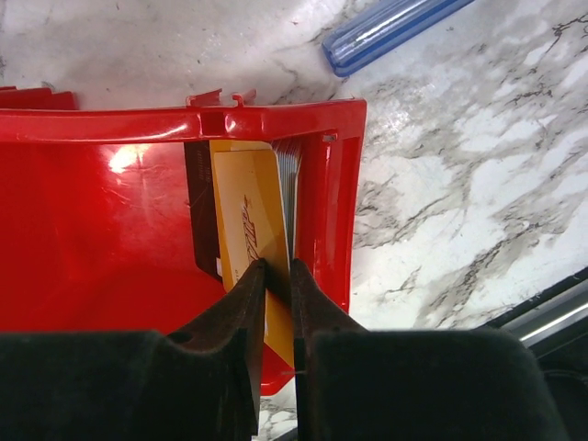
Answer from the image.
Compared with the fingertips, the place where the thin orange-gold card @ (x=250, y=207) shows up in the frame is higher.
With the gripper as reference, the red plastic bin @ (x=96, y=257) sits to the left.
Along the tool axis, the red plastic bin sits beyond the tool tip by 0.041m.
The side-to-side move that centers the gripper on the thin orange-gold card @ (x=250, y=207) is 0.013m left.
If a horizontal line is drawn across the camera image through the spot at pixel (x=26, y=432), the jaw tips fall above it.
